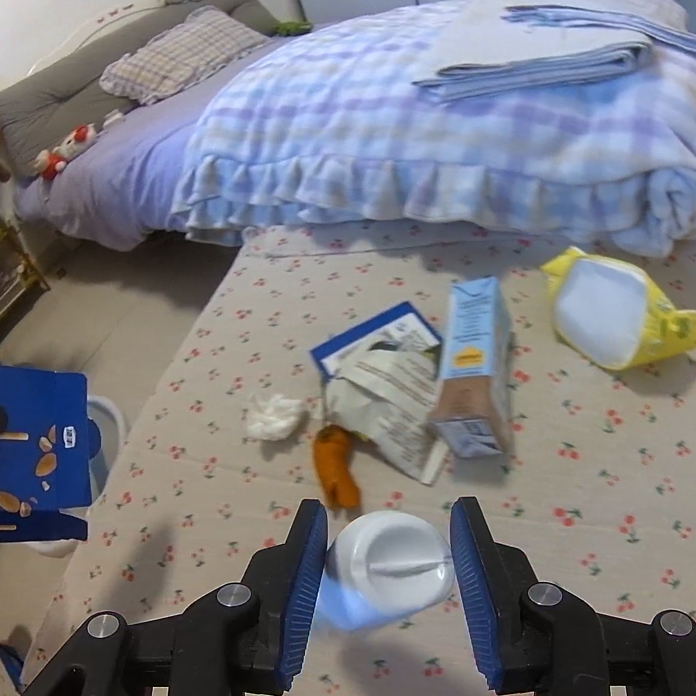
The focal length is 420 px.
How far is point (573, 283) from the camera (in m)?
0.279
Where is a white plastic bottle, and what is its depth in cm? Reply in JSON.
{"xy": [388, 563], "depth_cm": 10.6}
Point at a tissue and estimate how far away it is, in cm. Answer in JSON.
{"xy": [274, 413], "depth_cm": 31.0}
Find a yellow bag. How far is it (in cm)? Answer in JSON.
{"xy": [621, 311], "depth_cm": 25.5}
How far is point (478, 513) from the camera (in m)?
0.106
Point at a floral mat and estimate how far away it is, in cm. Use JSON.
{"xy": [627, 527], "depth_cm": 21.8}
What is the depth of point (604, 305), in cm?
26.4
